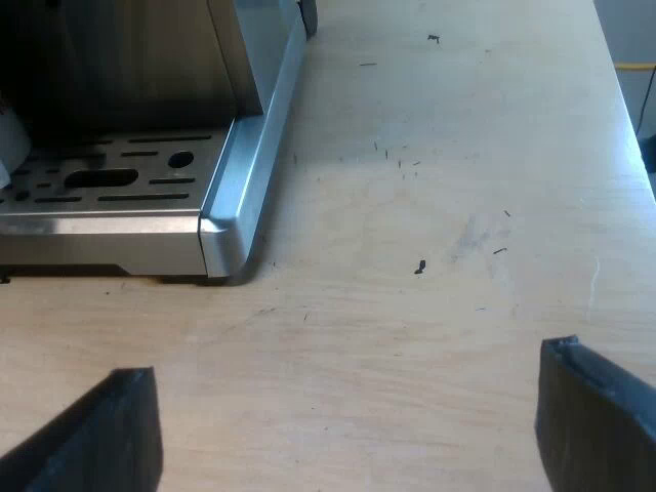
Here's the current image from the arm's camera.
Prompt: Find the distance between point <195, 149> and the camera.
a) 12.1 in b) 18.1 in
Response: b

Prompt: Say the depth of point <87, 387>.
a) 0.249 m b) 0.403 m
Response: b

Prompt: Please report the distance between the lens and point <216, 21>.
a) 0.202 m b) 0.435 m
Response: b

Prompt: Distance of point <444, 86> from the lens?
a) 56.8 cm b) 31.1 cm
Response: a

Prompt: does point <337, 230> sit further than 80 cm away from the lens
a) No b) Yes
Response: a

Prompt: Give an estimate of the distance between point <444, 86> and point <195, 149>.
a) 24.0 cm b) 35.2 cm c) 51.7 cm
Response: a

